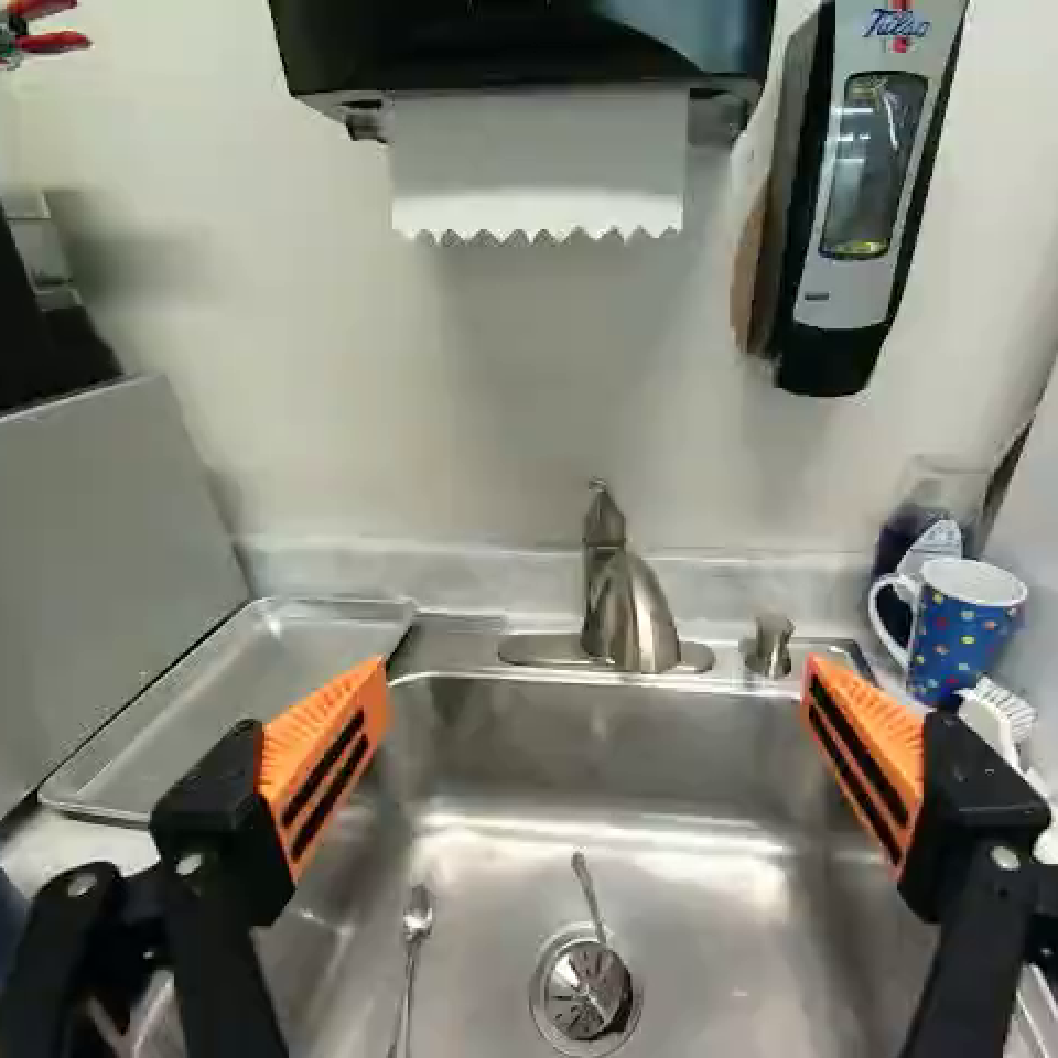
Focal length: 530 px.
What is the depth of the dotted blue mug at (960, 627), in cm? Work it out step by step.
True span ≈ 12.0 cm
Opposite edges: (926, 565), (986, 673)
Span in the image = √((986 − 926)² + (673 − 565)²) = 124 px
Depth = focal length × true span / span in the image = 530 × 12.0 / 124 = 51.3 cm
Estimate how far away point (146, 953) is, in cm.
10.6
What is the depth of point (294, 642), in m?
0.671
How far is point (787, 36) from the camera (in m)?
0.432
